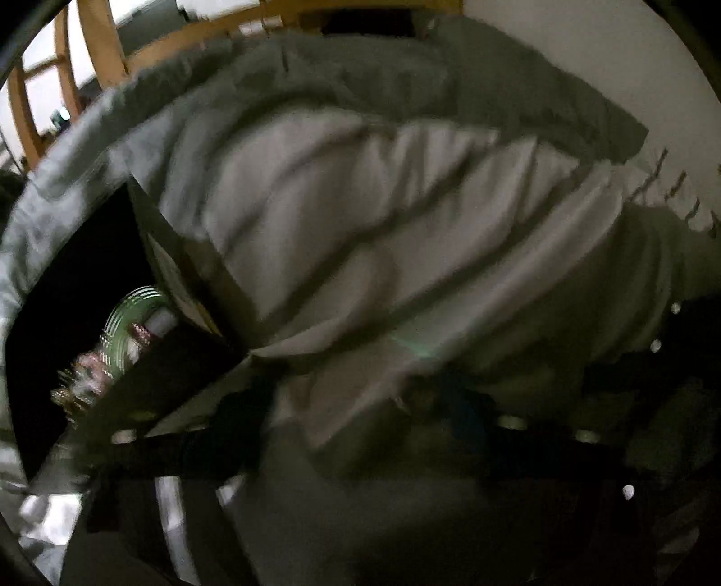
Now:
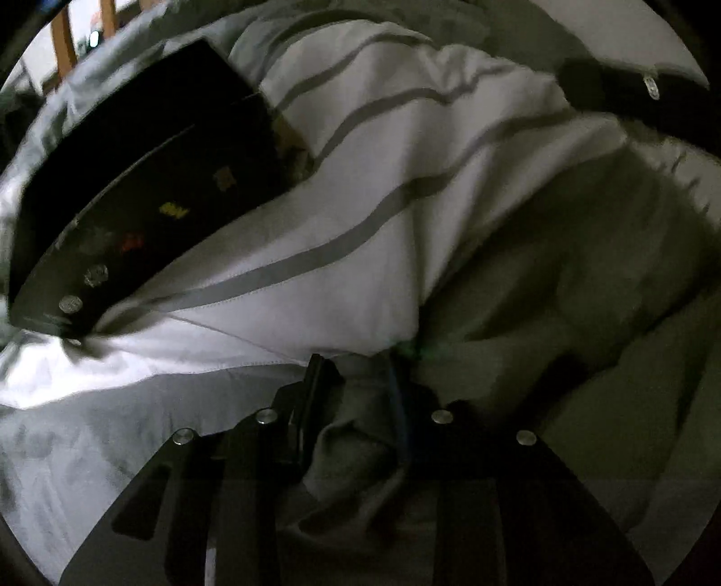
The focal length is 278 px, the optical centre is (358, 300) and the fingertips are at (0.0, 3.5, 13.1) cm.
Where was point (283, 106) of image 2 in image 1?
[227, 257]
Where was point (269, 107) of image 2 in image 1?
[208, 263]
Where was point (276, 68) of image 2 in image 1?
[215, 197]
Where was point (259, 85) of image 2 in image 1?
[199, 221]
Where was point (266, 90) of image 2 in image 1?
[209, 228]
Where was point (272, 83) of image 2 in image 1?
[213, 219]
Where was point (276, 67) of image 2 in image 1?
[214, 196]
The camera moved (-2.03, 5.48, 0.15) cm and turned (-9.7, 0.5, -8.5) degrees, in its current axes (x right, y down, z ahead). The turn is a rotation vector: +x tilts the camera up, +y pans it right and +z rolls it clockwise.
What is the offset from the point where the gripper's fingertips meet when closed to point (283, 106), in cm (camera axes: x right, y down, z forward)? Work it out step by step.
Match in image 1: (227, 257)
Lens distortion: too large to triangulate
Depth by eye ≈ 13.6 cm
Right of the camera ≈ -4.6 cm
Down from the camera ≈ -11.9 cm
From the fingertips = (right, down, depth) − fingertips = (-4.6, -11.9, 13.6) − (0.0, 3.5, 13.1) = (-4.6, -15.4, 0.5) cm
Between the fingers? no
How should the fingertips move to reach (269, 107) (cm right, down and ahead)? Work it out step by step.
Match in image 1: (208, 263)
Lens distortion: too large to triangulate
Depth by eye ≈ 14.3 cm
Right of the camera ≈ -5.8 cm
Down from the camera ≈ -12.6 cm
From the fingertips = (right, down, depth) − fingertips = (-5.8, -12.6, 14.3) − (0.0, 3.5, 13.1) = (-5.8, -16.1, 1.2) cm
Between the fingers? no
